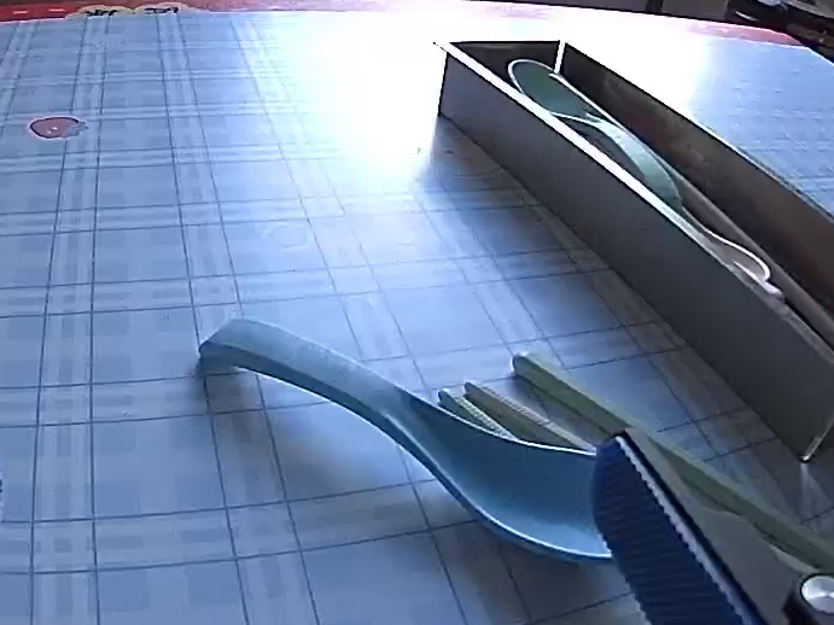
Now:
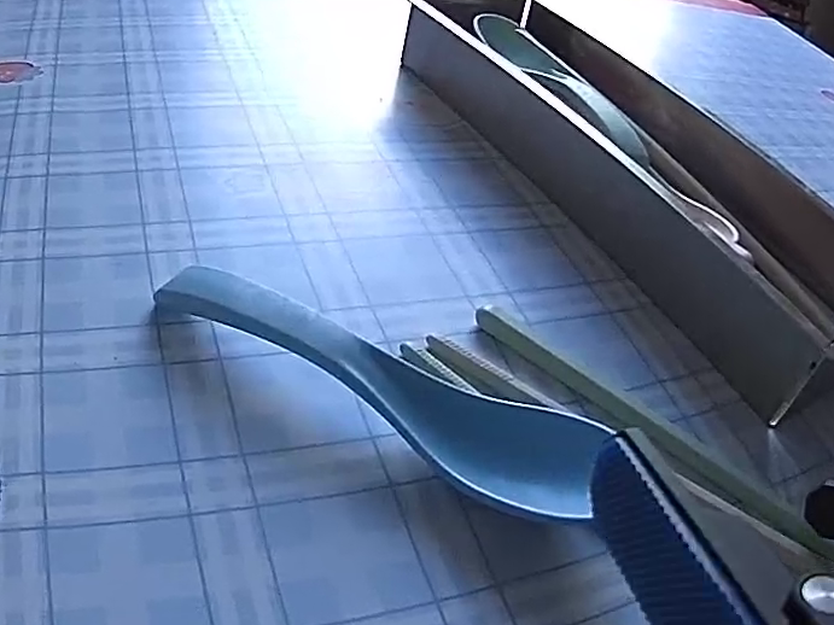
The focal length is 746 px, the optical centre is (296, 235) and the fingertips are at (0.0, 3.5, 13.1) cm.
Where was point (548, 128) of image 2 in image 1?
[583, 174]
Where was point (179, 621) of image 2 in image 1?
out of view
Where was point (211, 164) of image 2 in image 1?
[255, 218]
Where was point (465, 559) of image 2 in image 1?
[501, 599]
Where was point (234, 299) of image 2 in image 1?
[278, 351]
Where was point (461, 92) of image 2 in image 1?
[498, 140]
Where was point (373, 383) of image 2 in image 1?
[412, 431]
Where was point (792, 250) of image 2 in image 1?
[824, 284]
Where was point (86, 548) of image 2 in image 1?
[135, 589]
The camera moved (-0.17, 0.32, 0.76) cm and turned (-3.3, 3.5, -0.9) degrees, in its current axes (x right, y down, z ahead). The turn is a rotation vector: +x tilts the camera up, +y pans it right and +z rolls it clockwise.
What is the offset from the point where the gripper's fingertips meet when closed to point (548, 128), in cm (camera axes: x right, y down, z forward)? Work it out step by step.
Match in image 1: (583, 174)
Lens distortion: too large to triangulate
Depth by eye: about 29.3 cm
Right of the camera: about 10.4 cm
Down from the camera: about -4.4 cm
Offset = (right, down, depth) - fingertips = (10.4, -4.4, 29.3) - (0.0, 3.5, 13.1) = (10.4, -7.9, 16.2) cm
Between the fingers? no
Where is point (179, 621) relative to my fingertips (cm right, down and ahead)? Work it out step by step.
Match in image 1: out of view, so can't triangulate
Depth by eye: about 14.6 cm
Right of the camera: about -2.6 cm
Down from the camera: about 8.5 cm
Offset = (right, down, depth) - fingertips = (-2.6, 8.5, 14.6) - (0.0, 3.5, 13.1) = (-2.6, 5.0, 1.5) cm
Between the fingers? no
